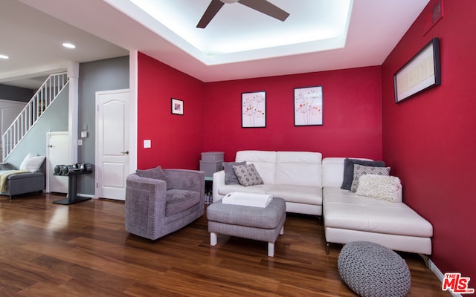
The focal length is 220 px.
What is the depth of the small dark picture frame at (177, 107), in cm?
416.4
